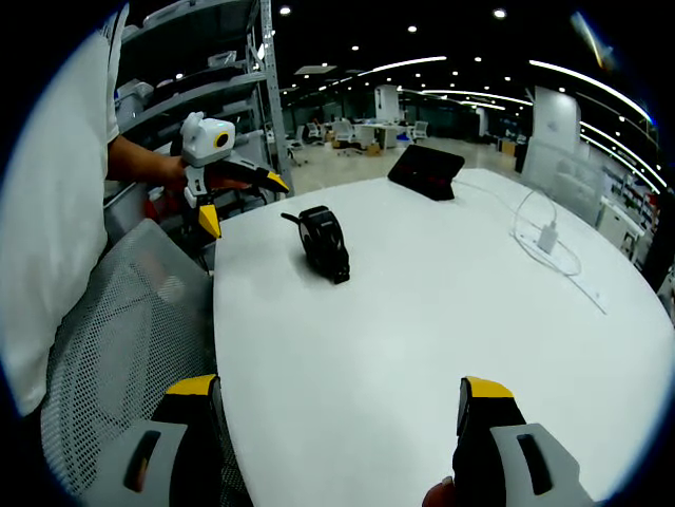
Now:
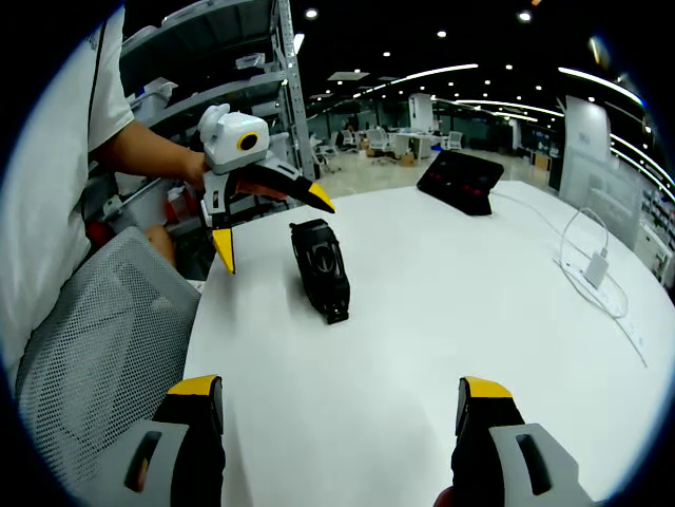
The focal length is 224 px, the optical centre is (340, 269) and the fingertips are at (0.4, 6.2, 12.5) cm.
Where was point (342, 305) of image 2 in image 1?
[344, 269]
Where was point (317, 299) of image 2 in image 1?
[325, 266]
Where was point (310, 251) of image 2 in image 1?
[320, 228]
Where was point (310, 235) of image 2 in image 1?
[317, 217]
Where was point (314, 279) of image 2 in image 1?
[322, 251]
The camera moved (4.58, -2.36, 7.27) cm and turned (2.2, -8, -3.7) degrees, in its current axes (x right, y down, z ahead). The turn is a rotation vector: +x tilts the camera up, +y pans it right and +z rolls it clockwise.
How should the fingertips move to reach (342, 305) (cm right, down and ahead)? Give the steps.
Match in image 1: (344, 269)
Lens distortion: small
With the camera's turn undone = (344, 269) rotated by (-2.2, 8, 3.7) degrees = (375, 279)
Parallax in x = 375 − 342 = 33 px
Pixels from centre = 375 − 340 = 35 px
Depth = (focal length × move right − pixels from centre × move ahead) / parallax = (224 × 4.58 − 35 × 7.27) / 33 = (1025.92 − 254.45) / 33 = 771.47 / 33 = 23.4 cm
Right of the camera = (x − centre x) × depth / focal length = (342 − 340) × 23.4 / 224 = 0.2 cm
Down from the camera = (y − centre y) × depth / focal length = (305 − 269) × 23.4 / 224 = 3.8 cm
Offset = (right, down, depth) − fingertips = (0.2, 3.8, 23.4) − (0.4, 6.2, 12.5) = (-0.2, -2.4, 10.9) cm
Between the fingers? no
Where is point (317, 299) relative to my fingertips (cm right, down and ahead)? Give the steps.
Match in image 1: (325, 266)
Lens distortion: small
With the camera's turn undone = (325, 266) rotated by (-2.2, 8, 3.7) degrees = (356, 275)
Parallax in x = 356 − 317 = 39 px
Pixels from centre = 356 − 340 = 16 px
Depth = (focal length × move right − pixels from centre × move ahead) / parallax = (224 × 4.58 − 16 × 7.27) / 39 = (1025.92 − 116.32) / 39 = 909.6 / 39 = 23.3 cm
Right of the camera = (x − centre x) × depth / focal length = (317 − 340) × 23.3 / 224 = -2.4 cm
Down from the camera = (y − centre y) × depth / focal length = (299 − 269) × 23.3 / 224 = 3.1 cm
Offset = (right, down, depth) − fingertips = (-2.4, 3.1, 23.3) − (0.4, 6.2, 12.5) = (-2.8, -3.1, 10.8) cm
Between the fingers? no
